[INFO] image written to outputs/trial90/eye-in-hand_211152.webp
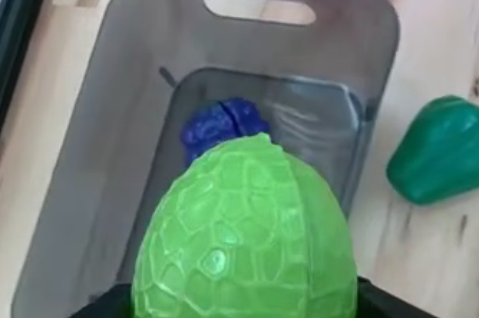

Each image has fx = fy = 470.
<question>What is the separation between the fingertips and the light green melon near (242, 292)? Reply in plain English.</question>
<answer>That's about 1 inch.</answer>
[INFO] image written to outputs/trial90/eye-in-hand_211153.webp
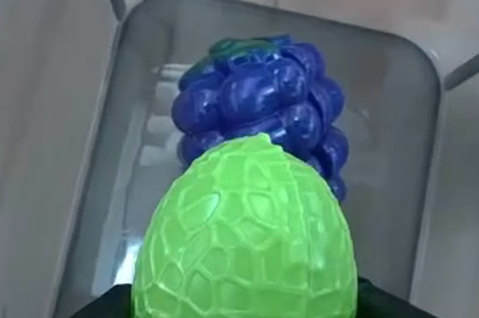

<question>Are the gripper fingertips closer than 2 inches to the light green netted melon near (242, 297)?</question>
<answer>yes</answer>
